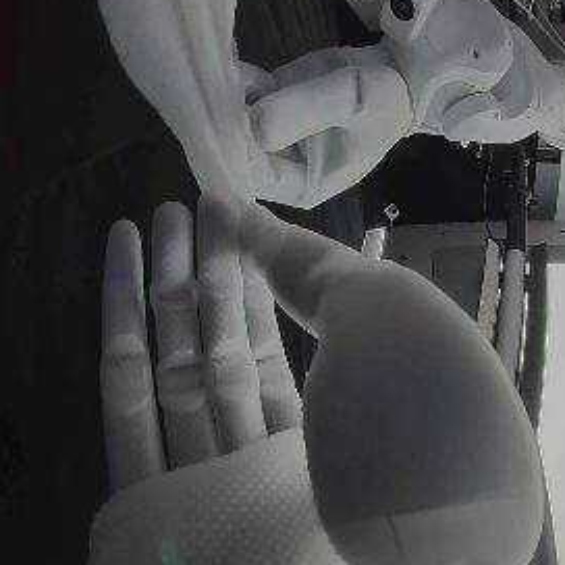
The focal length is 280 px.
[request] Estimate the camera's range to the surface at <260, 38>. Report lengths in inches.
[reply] around 41.1 in
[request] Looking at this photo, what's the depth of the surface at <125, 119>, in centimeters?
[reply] around 55.4 cm
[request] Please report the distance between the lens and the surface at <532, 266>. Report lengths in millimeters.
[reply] around 400 mm
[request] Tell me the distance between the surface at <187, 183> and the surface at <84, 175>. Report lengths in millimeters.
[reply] around 302 mm
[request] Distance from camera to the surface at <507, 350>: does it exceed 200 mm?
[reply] yes
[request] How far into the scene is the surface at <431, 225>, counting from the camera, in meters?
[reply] around 2.878 m
